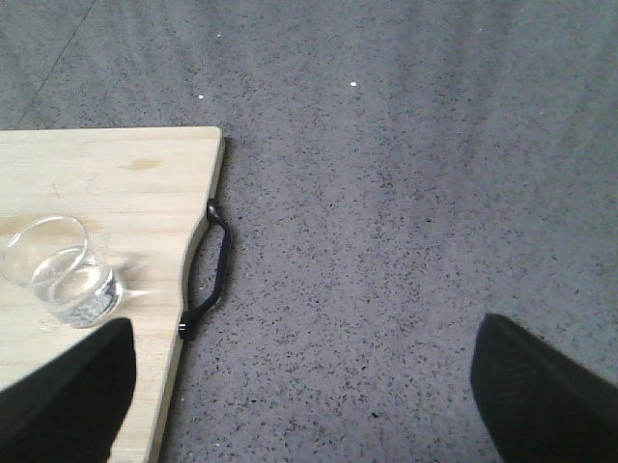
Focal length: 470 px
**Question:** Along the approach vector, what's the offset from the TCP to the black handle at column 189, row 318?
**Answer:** 17.0 centimetres more.

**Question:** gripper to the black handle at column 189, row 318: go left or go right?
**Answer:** Confirmed: left.

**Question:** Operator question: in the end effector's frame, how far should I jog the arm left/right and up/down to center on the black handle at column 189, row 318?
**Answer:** Shift 7.9 centimetres left and 9.8 centimetres down.

